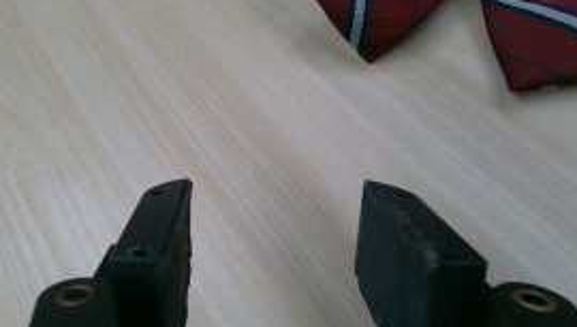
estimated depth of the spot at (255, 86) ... 182 mm
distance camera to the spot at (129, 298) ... 69 mm
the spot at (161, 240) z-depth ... 75 mm
